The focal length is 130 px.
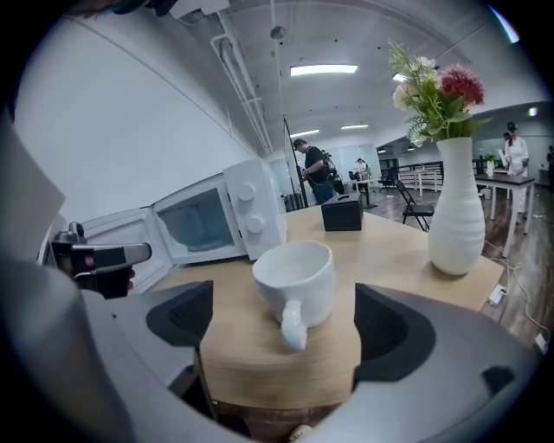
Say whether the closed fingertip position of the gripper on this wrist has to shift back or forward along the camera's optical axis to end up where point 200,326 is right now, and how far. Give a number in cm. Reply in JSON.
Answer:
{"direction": "back", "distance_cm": 4.7}

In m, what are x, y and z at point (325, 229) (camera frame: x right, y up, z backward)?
(0.168, -0.030, -0.448)

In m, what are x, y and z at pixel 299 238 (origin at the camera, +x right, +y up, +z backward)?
(0.072, -0.060, -0.453)

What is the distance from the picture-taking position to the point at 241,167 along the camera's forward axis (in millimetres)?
281

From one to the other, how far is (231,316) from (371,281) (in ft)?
0.799

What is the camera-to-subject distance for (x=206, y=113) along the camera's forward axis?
51.27 inches

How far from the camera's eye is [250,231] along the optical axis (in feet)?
0.993

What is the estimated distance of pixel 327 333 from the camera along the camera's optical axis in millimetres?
126

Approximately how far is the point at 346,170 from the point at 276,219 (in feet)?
17.967

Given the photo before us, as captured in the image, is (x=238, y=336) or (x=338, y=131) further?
(x=338, y=131)

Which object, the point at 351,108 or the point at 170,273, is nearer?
the point at 170,273

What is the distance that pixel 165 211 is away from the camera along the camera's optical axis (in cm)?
40.7

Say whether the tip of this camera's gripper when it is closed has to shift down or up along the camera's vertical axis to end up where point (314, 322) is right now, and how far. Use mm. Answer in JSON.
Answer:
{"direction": "down", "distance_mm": 70}

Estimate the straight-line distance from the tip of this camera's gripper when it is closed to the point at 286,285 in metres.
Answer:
0.019

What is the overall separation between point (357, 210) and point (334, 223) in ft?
0.284

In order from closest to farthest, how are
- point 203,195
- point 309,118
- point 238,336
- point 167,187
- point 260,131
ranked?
1. point 238,336
2. point 203,195
3. point 167,187
4. point 260,131
5. point 309,118

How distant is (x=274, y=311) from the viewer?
141 mm

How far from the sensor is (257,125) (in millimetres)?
2958

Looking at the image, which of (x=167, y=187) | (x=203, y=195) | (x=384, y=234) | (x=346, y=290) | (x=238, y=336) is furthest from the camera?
(x=167, y=187)

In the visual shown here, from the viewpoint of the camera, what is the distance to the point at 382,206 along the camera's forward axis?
9.580 ft

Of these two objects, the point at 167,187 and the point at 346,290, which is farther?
the point at 167,187

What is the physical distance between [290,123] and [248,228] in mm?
5570

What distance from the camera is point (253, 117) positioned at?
2.545 m

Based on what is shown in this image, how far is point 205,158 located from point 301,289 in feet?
5.225

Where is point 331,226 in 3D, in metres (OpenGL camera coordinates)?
(0.182, -0.017, -0.434)

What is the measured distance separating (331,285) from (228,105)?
330.0 cm

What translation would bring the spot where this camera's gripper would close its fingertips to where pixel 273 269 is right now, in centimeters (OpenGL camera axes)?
(-0.1, -1.6, -7.4)
